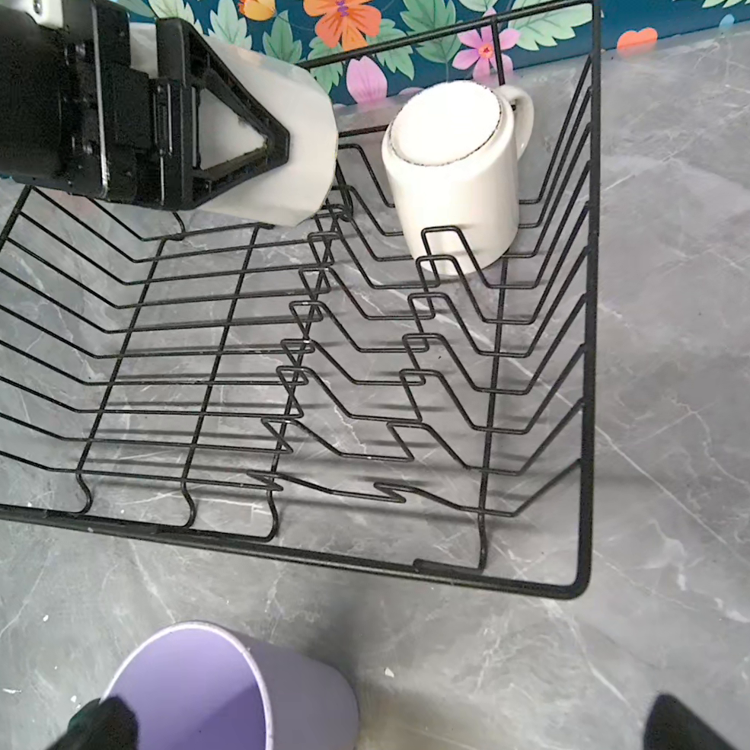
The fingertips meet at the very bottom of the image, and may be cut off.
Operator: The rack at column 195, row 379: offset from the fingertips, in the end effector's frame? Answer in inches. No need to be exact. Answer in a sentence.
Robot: It's 6 inches left, 3 inches down and 14 inches forward.
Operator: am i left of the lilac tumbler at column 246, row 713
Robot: no
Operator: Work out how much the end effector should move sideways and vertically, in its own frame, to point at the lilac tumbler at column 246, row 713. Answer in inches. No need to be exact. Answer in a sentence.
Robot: You'd move 3 inches left and 7 inches down.
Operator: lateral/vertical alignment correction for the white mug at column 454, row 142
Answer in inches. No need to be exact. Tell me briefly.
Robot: 2 inches right and 4 inches up.
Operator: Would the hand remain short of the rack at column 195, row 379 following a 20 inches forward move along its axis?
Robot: no
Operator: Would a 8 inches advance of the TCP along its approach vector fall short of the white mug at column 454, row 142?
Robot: yes
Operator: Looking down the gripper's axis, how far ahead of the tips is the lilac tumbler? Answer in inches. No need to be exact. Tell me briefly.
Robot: About 5 inches, forward only.
